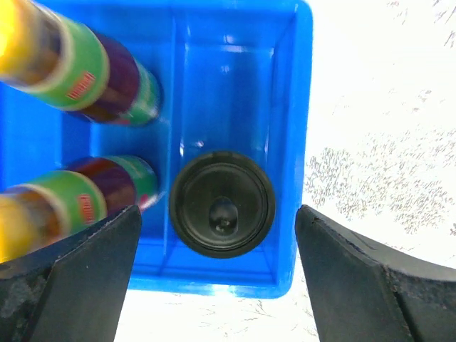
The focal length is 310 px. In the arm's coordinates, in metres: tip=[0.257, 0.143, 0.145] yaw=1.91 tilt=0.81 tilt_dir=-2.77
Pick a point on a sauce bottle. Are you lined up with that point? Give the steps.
Sauce bottle: pixel (6, 40)
Spot straight below the gripper: (217, 205)
Gap right in the picture ≈ -0.061 m
Gap up in the picture ≈ 0.062 m
Picture right, in the arm's axes = (cos(yaw), sin(yaw)) = (cos(1.91), sin(1.91)) = (-0.333, 0.943)
Picture up, in the arm's axes = (-sin(yaw), cos(yaw)) = (-0.943, -0.333)
Move = gap right × picture right + gap up × picture up = -0.061 × (-0.333, 0.943) + 0.062 × (-0.943, -0.333) = (-0.038, -0.078) m
New position = tip + move = (0.257, 0.143) + (-0.038, -0.078) = (0.219, 0.065) m
Distance to move = √((-0.038)² + (-0.078)²) = 0.087 m
Lined up (within 0.02 m)? 0.087 ≥ 0.02, so no
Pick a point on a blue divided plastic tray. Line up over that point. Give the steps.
Blue divided plastic tray: pixel (224, 50)
Spot straight below the gripper: (217, 205)
Gap right in the picture ≈ 0.003 m
Gap up in the picture ≈ 0.119 m
Picture right, in the arm's axes = (cos(yaw), sin(yaw)) = (cos(1.91), sin(1.91)) = (-0.333, 0.943)
Picture up, in the arm's axes = (-sin(yaw), cos(yaw)) = (-0.943, -0.333)
Move = gap right × picture right + gap up × picture up = 0.003 × (-0.333, 0.943) + 0.119 × (-0.943, -0.333) = (-0.113, -0.037) m
New position = tip + move = (0.257, 0.143) + (-0.113, -0.037) = (0.144, 0.106) m
Distance to move = √((-0.113)² + (-0.037)²) = 0.119 m
Lined up before moving (within 0.02 m)? 0.119 ≥ 0.02, so no
